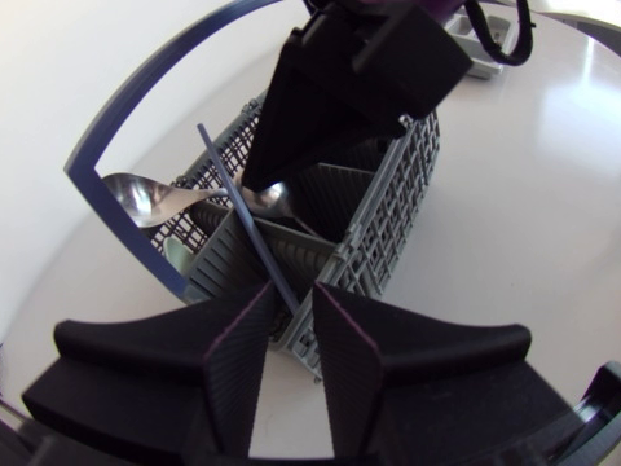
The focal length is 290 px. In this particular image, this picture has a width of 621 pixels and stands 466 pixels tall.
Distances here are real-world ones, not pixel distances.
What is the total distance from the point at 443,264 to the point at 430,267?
12mm

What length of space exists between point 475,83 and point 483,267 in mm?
302

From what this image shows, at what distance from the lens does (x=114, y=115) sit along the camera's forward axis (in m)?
0.090

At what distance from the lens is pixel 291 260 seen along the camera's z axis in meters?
0.170

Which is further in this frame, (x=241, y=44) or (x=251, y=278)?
(x=241, y=44)

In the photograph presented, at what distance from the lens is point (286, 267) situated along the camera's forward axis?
0.581 ft

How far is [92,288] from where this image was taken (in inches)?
14.13

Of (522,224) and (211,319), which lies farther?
(522,224)

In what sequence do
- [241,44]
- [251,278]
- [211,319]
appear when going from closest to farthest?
[211,319]
[251,278]
[241,44]

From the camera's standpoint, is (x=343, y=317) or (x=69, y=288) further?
(x=69, y=288)

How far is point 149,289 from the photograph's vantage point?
0.319 meters

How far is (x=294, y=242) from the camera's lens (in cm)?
16.0

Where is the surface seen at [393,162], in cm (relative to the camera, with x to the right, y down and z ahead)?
(4.8, -3.9, 15.9)

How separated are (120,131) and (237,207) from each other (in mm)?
531

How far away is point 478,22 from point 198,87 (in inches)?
25.75

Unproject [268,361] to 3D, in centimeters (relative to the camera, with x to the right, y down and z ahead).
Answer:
(-3.4, 10.9, 22.9)

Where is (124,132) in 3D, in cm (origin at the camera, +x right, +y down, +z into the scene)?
(-39.6, -21.0, 51.0)

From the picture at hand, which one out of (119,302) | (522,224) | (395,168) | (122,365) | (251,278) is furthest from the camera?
(119,302)

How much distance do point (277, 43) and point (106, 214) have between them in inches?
31.36

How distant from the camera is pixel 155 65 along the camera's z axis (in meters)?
0.097

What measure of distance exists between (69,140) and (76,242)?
211 millimetres

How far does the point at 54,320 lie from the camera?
0.348 meters

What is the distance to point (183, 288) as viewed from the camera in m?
0.141
